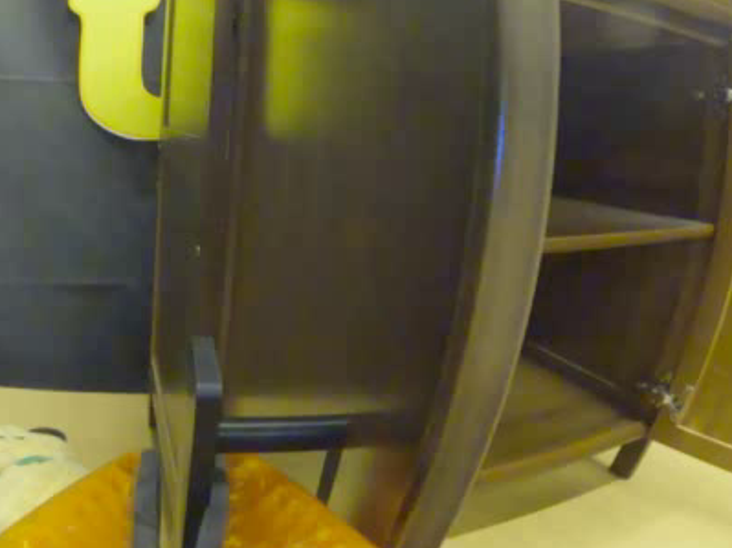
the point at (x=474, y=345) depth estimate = 100 millimeters
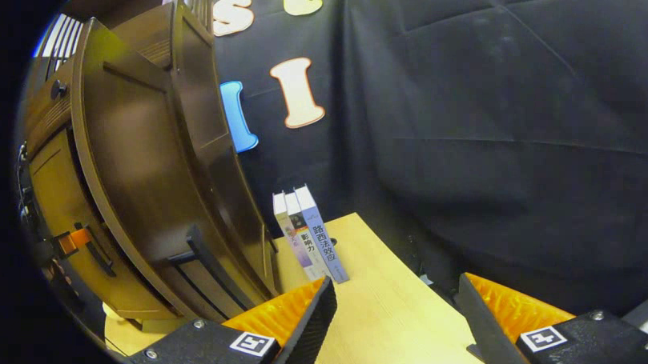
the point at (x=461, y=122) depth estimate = 598 millimeters
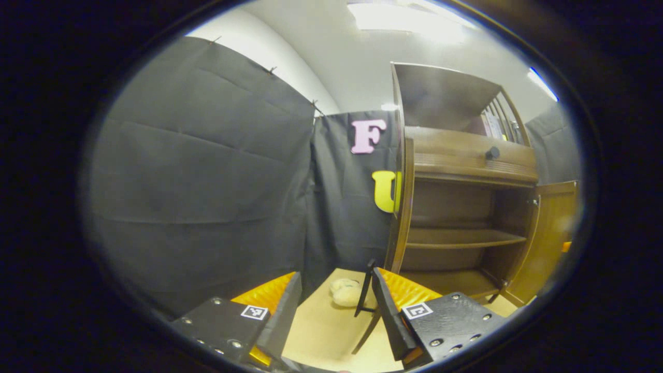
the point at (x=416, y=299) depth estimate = 66 millimeters
